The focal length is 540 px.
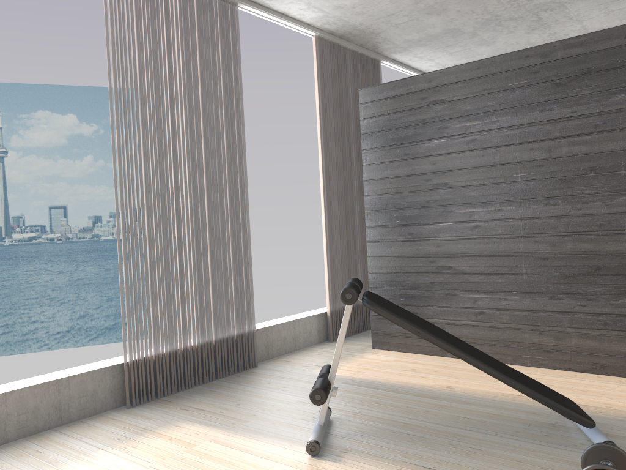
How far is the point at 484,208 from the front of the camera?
151 inches

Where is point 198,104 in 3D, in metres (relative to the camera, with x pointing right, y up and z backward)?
(-0.79, 0.90, -3.74)

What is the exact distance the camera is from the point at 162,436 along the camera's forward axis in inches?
109

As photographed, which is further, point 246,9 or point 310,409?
point 246,9

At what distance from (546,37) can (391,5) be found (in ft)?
6.27

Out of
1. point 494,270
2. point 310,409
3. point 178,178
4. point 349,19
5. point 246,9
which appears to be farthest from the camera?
point 349,19

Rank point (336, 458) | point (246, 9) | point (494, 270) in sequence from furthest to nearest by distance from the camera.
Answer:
point (246, 9) > point (494, 270) > point (336, 458)

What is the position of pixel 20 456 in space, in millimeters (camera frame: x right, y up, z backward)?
(-1401, -1061, -2596)

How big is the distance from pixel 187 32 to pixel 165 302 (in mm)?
1824

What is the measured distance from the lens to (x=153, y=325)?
342 cm

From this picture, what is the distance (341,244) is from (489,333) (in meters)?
1.62

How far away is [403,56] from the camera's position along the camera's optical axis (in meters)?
5.67

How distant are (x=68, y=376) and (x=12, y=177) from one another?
3049 centimetres

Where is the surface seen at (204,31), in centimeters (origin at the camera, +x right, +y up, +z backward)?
(-76, 143, -380)

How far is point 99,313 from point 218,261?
29.7 m

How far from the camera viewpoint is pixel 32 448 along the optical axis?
2689 millimetres

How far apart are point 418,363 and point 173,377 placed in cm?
173

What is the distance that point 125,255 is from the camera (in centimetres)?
326

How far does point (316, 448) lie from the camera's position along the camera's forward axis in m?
2.42

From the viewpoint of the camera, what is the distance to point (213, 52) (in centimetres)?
385

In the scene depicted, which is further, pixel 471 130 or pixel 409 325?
pixel 471 130

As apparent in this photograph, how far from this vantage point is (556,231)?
140 inches
